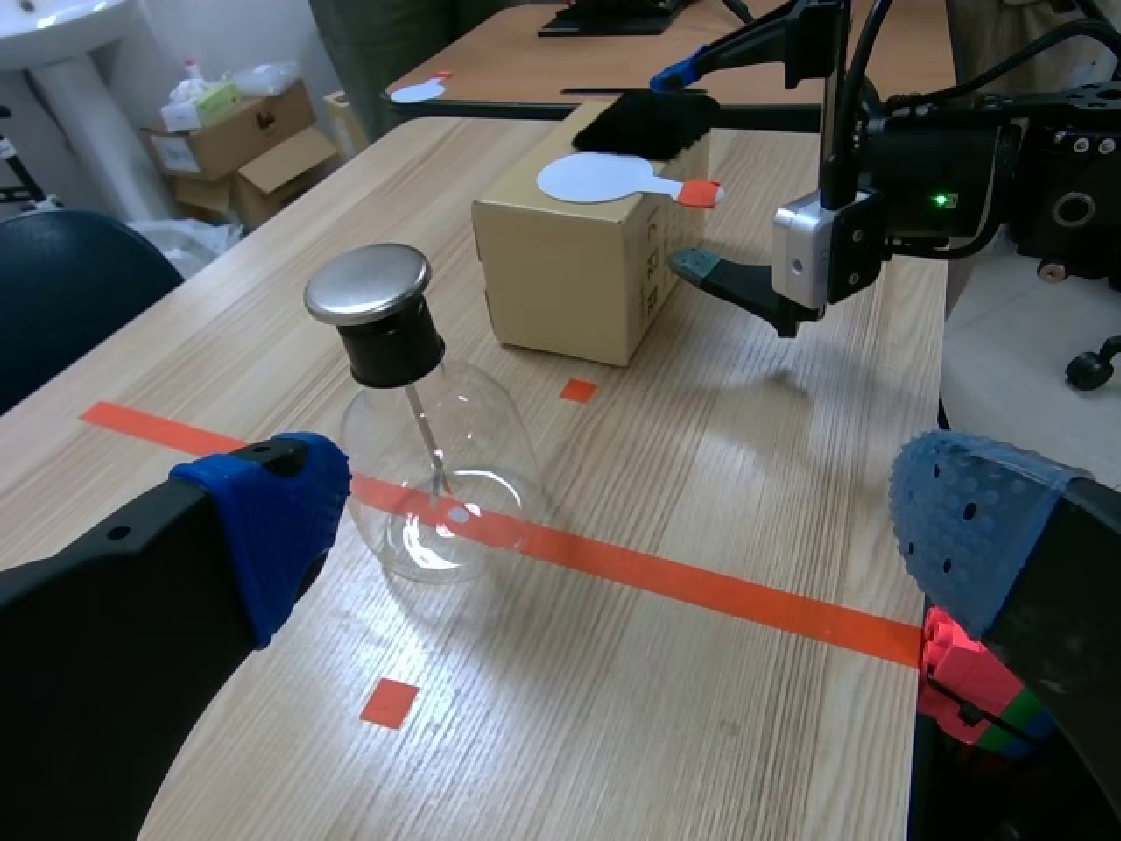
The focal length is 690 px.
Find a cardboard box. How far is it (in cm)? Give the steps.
Position in the image: (582, 279)
Endpoints: (506, 171), (649, 327)
Apparent size = sqrt((649 - 506)**2 + (327 - 171)**2) = 212 px
Actual size ~ 13.5 cm
Depth = focal length * actual size / apparent size = 690 * 13.5 / 212 = 43.9 cm
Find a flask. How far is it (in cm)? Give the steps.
Position in the image: (445, 498)
Endpoints: (390, 244), (462, 578)
Apparent size = sqrt((462 - 390)**2 + (578 - 244)**2) = 342 px
Actual size ~ 15.8 cm
Depth = focal length * actual size / apparent size = 690 * 15.8 / 342 = 31.9 cm
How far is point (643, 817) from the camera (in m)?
0.259
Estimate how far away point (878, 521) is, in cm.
34.3
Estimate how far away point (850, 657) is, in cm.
29.4
